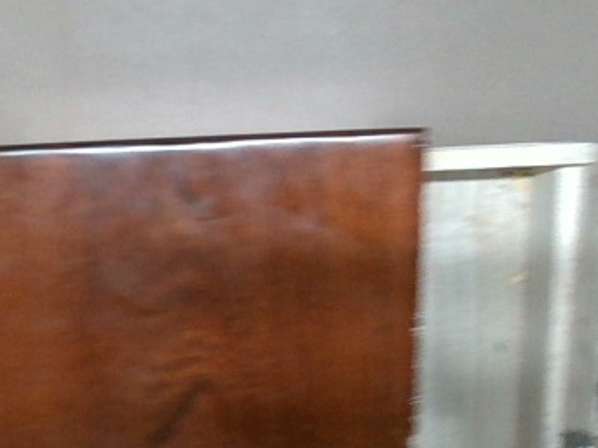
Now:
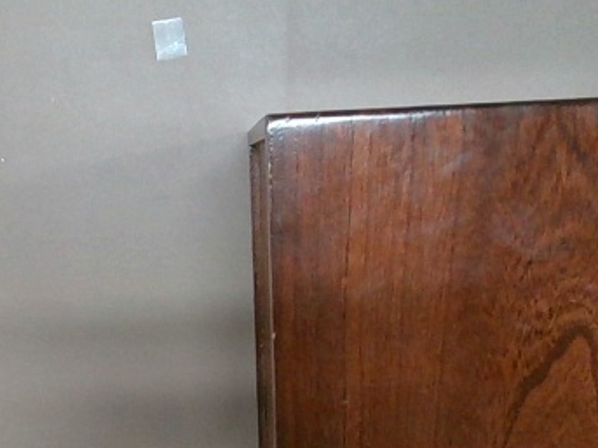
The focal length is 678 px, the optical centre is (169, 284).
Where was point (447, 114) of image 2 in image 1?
[48, 153]
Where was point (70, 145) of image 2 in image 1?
out of view
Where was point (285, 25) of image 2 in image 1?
[57, 33]
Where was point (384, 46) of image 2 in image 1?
[159, 54]
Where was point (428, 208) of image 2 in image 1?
[37, 251]
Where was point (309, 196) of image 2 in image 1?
out of view
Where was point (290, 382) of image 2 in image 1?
out of view
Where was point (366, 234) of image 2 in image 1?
out of view
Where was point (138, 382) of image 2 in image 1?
out of view
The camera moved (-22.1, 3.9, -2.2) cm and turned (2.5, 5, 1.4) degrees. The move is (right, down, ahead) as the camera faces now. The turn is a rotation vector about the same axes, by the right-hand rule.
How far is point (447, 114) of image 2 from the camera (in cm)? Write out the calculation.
In image 1: (48, 153)
Lens distortion: small
Without the rotation = (48, 153) rotated by (-2.5, -5, -1.4) degrees = (-16, 185)
Disparity in x = -16 − 447 = -463 px
Pixels from centre = -16 − 169 = -185 px
Depth = (focal length × move right − pixels from centre × move ahead) / disparity = (678 × (-22.1) − (-185) × (-2.2)) / (-463) = (-14983.8 − 407) / (-463) = -15390.8 / (-463) = 33.2 cm
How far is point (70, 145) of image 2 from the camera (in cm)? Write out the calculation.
In image 1: out of view, so can't triangulate
Estimated depth ≈ 54.9 cm
